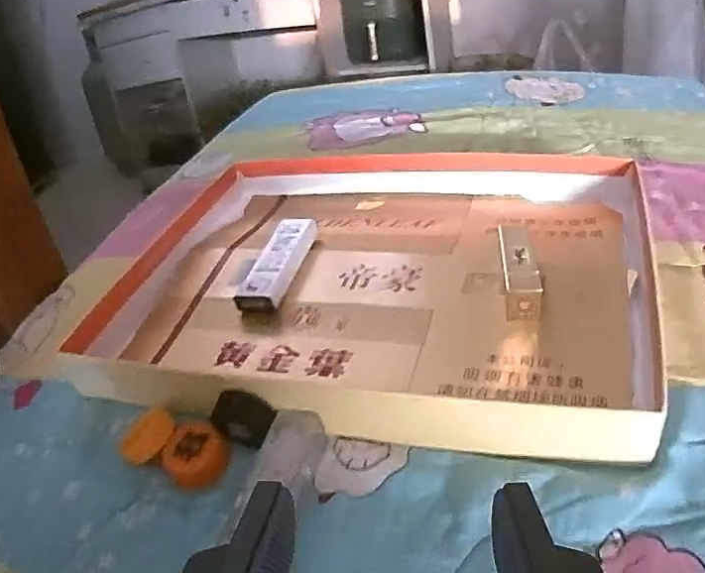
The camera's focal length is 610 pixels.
Estimate the camera's range to point <43, 141>. (Unit: centimetres) Tell me briefly. Answer: In camera coordinates, point <43, 141> has a depth of 276.4 cm.
The gold rectangular box at <521, 269> — depth in centimetres? Tell me briefly. Answer: The gold rectangular box at <521, 269> appears at a camera distance of 30.6 cm.
Give me the direct distance from point <215, 484> to the gold rectangular box at <521, 269>. (Unit: centimetres) Tell me briefly. Answer: The estimated distance from the gold rectangular box at <521, 269> to point <215, 484> is 18.3 cm.
